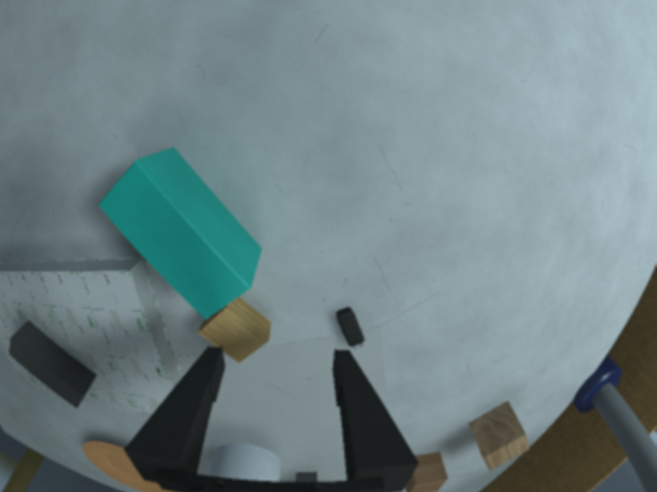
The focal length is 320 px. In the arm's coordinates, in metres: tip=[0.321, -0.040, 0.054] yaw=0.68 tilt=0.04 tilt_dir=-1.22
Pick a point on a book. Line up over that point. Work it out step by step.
Book: at (87, 322)
Where the gripper would land: (284, 291)
Error right in the picture ≈ -0.166 m
Error up in the picture ≈ -0.027 m
Picture right, in the arm's axes = (cos(yaw), sin(yaw)) = (cos(0.68), sin(0.68)) = (0.778, 0.629)
Picture up, in the arm's axes = (-sin(yaw), cos(yaw)) = (-0.629, 0.778)
Move = error right * picture right + error up * picture up = -0.166 * (0.778, 0.629) + (-0.027) * (-0.629, 0.778) = (-0.112, -0.125) m
Target = tip + move = (0.321, -0.040) + (-0.112, -0.125) = (0.209, -0.165) m
Length of the move = sqrt((-0.112)^2 + (-0.125)^2) = 0.168 m
Lined up to begin with (within 0.02 m)? 0.168 >= 0.02, so no
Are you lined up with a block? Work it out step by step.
Block: at (236, 329)
Where the gripper would land: (284, 291)
Error right in the picture ≈ -0.034 m
Error up in the picture ≈ -0.019 m
Picture right, in the arm's axes = (cos(yaw), sin(yaw)) = (cos(0.68), sin(0.68)) = (0.778, 0.629)
Picture up, in the arm's axes = (-sin(yaw), cos(yaw)) = (-0.629, 0.778)
Move = error right * picture right + error up * picture up = -0.034 * (0.778, 0.629) + (-0.019) * (-0.629, 0.778) = (-0.015, -0.036) m
Target = tip + move = (0.321, -0.040) + (-0.015, -0.036) = (0.306, -0.076) m
Length of the move = sqrt((-0.015)^2 + (-0.036)^2) = 0.039 m
Lined up (within 0.02 m)? 0.039 >= 0.02, so no
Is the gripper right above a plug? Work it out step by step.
Plug: at (350, 327)
Where the gripper would land: (284, 291)
Error right in the picture ≈ 0.050 m
Error up in the picture ≈ -0.027 m
Picture right, in the arm's axes = (cos(yaw), sin(yaw)) = (cos(0.68), sin(0.68)) = (0.778, 0.629)
Picture up, in the arm's axes = (-sin(yaw), cos(yaw)) = (-0.629, 0.778)
Move = error right * picture right + error up * picture up = 0.050 * (0.778, 0.629) + (-0.027) * (-0.629, 0.778) = (0.056, 0.010) m
Target = tip + move = (0.321, -0.040) + (0.056, 0.010) = (0.377, -0.030) m
Length of the move = sqrt(0.056^2 + 0.010^2) = 0.057 m
Lined up (within 0.02 m)? 0.057 >= 0.02, so no
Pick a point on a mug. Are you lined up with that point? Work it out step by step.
Mug: at (245, 462)
Where the gripper would land: (284, 291)
Error right in the picture ≈ -0.045 m
Error up in the picture ≈ -0.216 m
Picture right, in the arm's axes = (cos(yaw), sin(yaw)) = (cos(0.68), sin(0.68)) = (0.778, 0.629)
Picture up, in the arm's axes = (-sin(yaw), cos(yaw)) = (-0.629, 0.778)
Move = error right * picture right + error up * picture up = -0.045 * (0.778, 0.629) + (-0.216) * (-0.629, 0.778) = (0.101, -0.196) m
Target = tip + move = (0.321, -0.040) + (0.101, -0.196) = (0.422, -0.236) m
Length of the move = sqrt(0.101^2 + (-0.196)^2) = 0.220 m
Lined up (within 0.02 m)? 0.220 >= 0.02, so no
